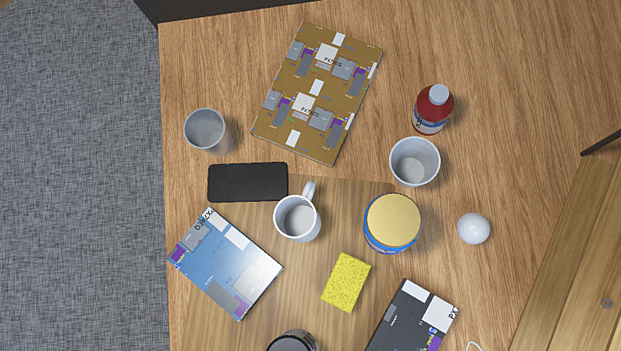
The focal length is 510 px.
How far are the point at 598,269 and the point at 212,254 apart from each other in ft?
1.935

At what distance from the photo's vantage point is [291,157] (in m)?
0.928

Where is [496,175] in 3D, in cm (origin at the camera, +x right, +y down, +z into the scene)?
(32.3, 0.0, 88.6)

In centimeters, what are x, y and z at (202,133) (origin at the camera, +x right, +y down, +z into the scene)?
(-19.5, -7.5, 91.8)

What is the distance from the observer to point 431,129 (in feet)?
2.854

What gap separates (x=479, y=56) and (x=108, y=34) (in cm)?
131.2

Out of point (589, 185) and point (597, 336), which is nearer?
point (597, 336)

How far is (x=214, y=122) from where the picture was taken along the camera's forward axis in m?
0.907

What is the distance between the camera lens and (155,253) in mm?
1570

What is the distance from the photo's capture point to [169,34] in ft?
3.290

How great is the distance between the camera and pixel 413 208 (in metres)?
0.736

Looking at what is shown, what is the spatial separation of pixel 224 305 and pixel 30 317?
1.030 meters

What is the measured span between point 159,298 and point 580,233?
46.23 inches

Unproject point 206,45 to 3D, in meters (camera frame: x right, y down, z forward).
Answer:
(-0.203, -0.254, 0.991)

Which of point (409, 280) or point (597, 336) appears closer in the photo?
point (597, 336)

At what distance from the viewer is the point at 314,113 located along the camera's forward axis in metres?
0.914

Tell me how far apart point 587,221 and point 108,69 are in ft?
4.908

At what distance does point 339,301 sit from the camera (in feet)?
2.726

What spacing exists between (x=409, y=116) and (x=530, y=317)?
394 mm

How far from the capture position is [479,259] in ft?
2.822
